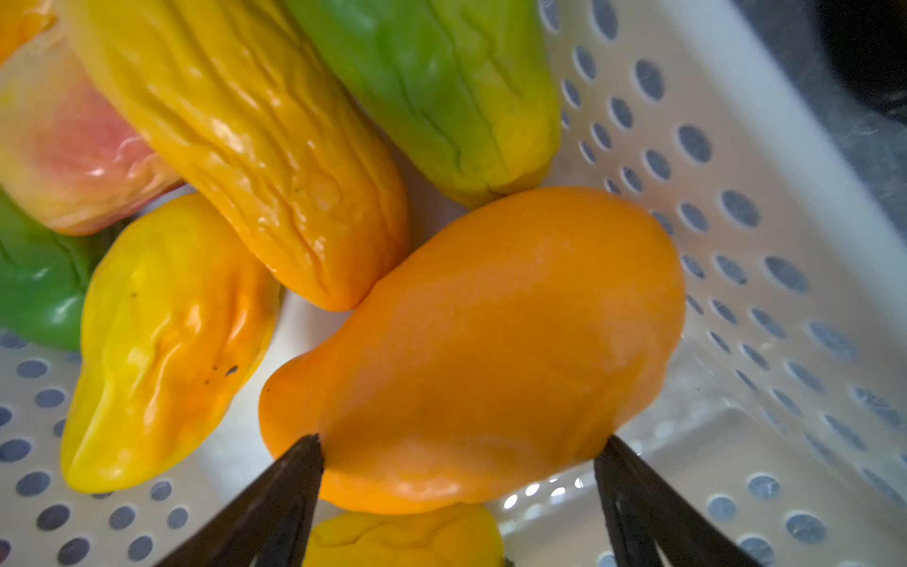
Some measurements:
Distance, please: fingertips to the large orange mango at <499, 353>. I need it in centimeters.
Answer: My estimate: 3.7 centimeters.
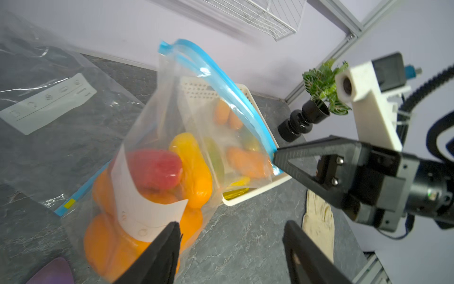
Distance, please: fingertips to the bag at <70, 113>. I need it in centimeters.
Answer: My estimate: 42.5 centimeters.
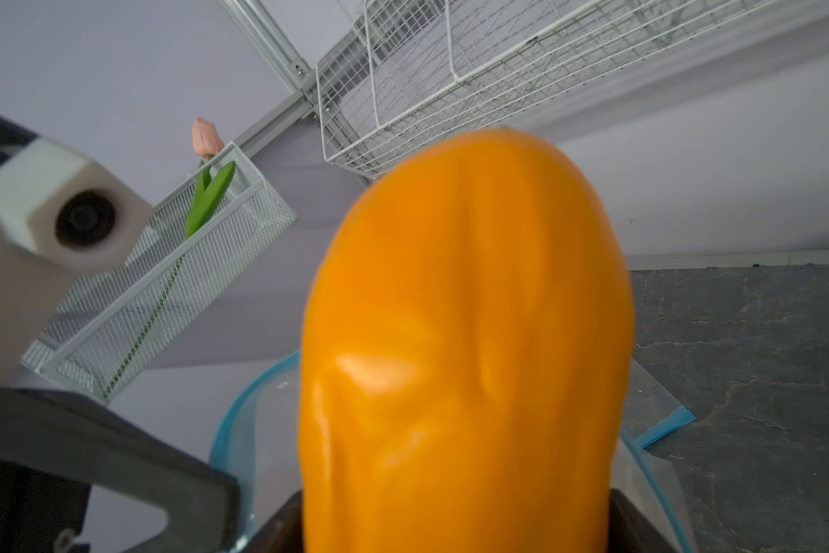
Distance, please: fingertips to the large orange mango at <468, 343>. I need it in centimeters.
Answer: My estimate: 5.2 centimeters.
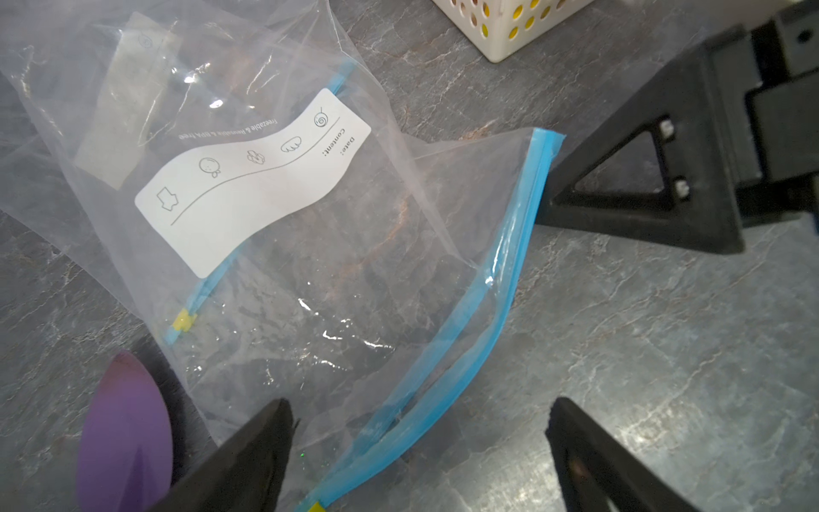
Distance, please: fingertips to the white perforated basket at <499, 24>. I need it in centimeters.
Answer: My estimate: 24.2 centimeters.
